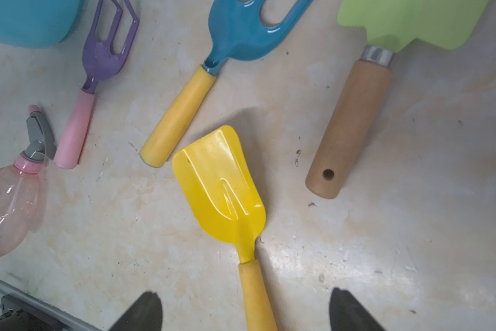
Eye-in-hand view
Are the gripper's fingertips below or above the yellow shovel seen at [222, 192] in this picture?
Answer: Below.
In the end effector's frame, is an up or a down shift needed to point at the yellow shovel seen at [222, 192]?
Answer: Down.
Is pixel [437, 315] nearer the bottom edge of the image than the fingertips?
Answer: Yes.
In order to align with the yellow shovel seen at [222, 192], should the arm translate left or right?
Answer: Left.
